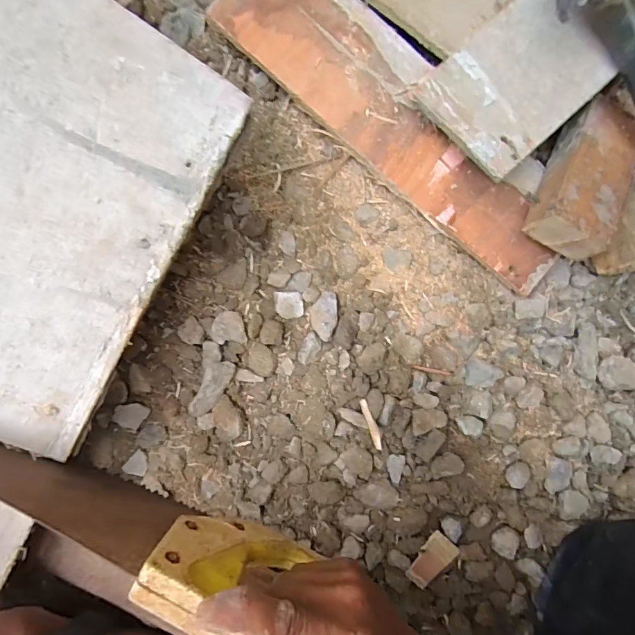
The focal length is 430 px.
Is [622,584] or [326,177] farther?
[326,177]

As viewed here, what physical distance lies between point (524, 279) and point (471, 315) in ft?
0.167

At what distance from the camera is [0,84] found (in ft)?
0.733

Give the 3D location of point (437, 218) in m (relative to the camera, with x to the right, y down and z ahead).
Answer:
(0.096, -0.080, 0.347)

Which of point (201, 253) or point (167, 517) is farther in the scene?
point (201, 253)

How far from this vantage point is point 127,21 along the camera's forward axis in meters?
0.231

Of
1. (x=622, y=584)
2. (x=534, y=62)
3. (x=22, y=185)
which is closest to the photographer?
(x=22, y=185)

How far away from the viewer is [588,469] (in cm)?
34.9

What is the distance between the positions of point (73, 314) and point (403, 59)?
0.310 m

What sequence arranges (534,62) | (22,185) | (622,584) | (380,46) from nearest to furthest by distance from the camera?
(22,185) → (622,584) → (534,62) → (380,46)

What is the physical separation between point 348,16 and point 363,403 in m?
0.311

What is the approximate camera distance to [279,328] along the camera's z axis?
0.365 m

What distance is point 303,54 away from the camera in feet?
1.125

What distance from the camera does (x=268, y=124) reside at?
14.81 inches

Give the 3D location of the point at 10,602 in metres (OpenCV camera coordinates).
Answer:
(-0.200, 0.186, 0.281)

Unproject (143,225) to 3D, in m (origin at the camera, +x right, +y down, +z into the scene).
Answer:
(-0.104, -0.055, 0.258)

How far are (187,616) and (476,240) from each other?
12.40 inches

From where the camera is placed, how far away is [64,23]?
22.3 cm

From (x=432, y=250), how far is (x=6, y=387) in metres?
0.315

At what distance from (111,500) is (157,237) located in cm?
16.3

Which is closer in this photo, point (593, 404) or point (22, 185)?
point (22, 185)

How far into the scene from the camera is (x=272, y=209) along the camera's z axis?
14.45 inches

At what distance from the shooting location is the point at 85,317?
260 mm
